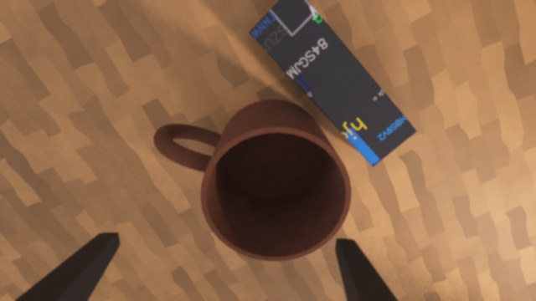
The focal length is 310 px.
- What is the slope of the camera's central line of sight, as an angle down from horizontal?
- 70°
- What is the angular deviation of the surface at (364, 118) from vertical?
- 90°
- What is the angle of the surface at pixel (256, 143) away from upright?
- 90°
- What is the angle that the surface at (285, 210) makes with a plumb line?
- 0°
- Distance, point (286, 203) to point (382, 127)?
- 8.9 centimetres
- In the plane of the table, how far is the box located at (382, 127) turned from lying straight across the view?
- 46°
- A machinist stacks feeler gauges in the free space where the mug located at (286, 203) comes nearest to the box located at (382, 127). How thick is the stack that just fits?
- 0.8 centimetres
